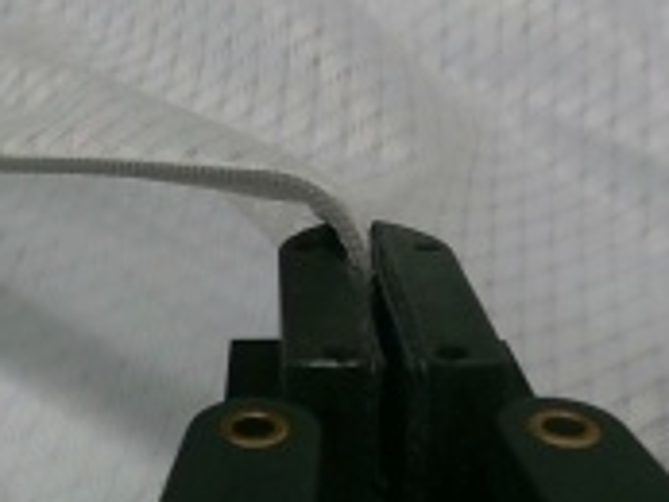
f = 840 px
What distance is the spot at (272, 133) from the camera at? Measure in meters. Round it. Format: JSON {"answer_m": 0.17}
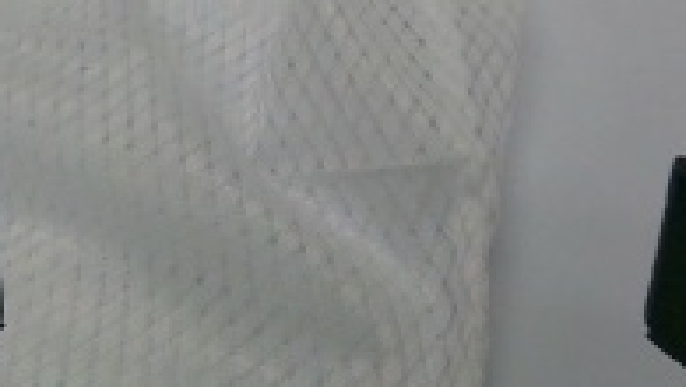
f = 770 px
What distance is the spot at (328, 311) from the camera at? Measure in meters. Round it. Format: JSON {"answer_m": 0.17}
